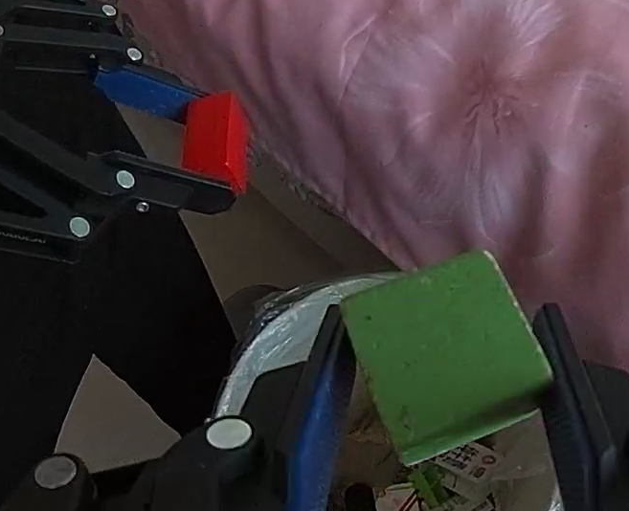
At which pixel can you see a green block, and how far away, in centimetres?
(449, 359), 9.7 centimetres
